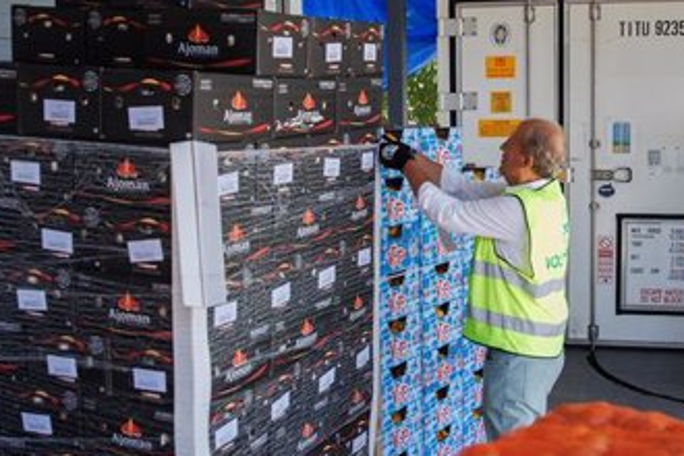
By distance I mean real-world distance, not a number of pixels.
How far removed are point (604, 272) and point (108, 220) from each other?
5909mm

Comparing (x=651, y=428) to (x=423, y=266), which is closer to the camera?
(x=651, y=428)

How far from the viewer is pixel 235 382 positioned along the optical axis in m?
4.10

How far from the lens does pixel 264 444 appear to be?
430 cm

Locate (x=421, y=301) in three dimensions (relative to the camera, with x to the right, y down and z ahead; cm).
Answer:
(43, 39, 572)

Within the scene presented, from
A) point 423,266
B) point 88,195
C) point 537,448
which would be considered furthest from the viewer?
point 423,266

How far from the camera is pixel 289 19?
14.3 ft

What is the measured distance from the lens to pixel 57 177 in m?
4.09

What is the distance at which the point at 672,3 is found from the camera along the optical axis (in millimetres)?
8586

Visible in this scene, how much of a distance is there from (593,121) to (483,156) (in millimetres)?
1005

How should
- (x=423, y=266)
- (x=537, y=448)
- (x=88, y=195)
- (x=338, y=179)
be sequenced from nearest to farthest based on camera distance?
(x=537, y=448) < (x=88, y=195) < (x=338, y=179) < (x=423, y=266)

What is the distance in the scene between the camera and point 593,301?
906cm

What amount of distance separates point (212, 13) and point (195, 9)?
87 mm

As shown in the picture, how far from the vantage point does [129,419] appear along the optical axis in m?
4.05

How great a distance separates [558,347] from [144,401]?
1.86 meters

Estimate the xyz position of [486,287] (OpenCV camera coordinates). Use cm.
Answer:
(64, 26, 473)

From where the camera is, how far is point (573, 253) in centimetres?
915

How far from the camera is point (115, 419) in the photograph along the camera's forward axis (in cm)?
409

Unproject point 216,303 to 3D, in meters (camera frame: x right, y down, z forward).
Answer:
(-0.43, 0.27, 3.86)

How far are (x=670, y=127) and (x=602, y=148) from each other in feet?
1.95

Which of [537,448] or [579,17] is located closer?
[537,448]

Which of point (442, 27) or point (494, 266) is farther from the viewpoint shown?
point (442, 27)

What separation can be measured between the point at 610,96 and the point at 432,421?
4003 millimetres
